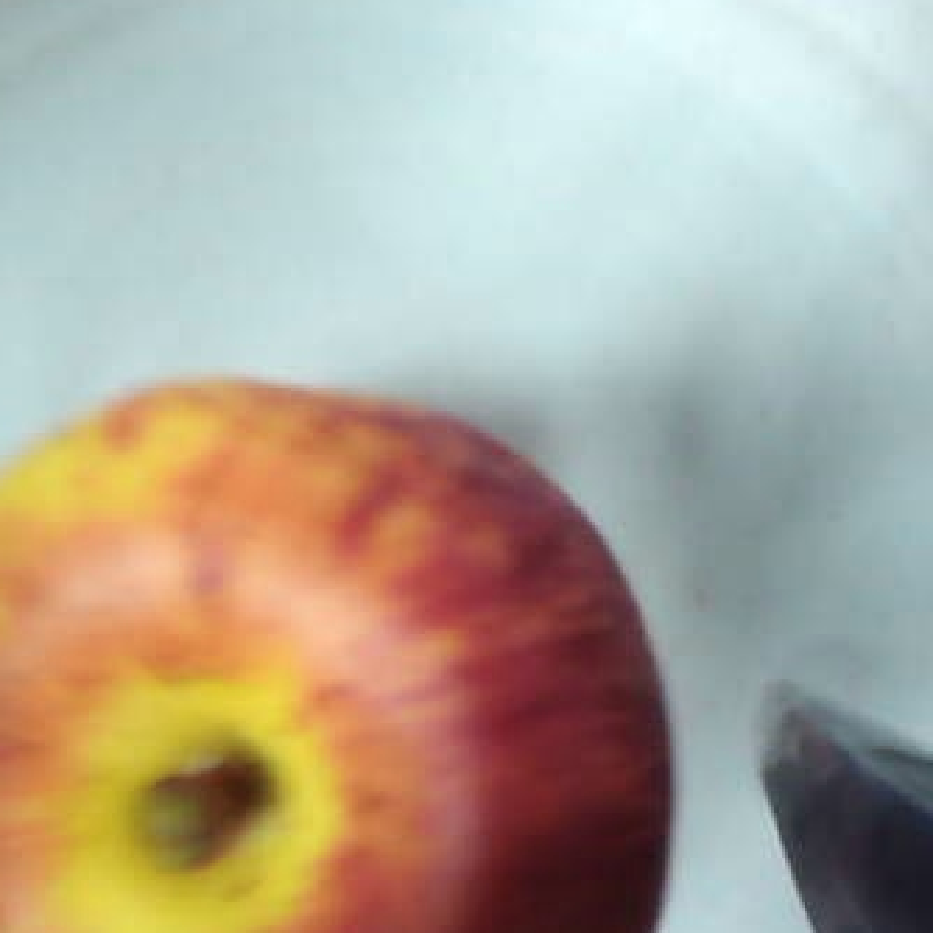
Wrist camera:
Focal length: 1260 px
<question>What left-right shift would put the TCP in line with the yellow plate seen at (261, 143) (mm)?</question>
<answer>Left by 10 mm.</answer>
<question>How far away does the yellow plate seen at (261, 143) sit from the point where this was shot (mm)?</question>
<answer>170 mm.</answer>
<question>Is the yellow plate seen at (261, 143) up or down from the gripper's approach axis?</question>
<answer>Up.</answer>
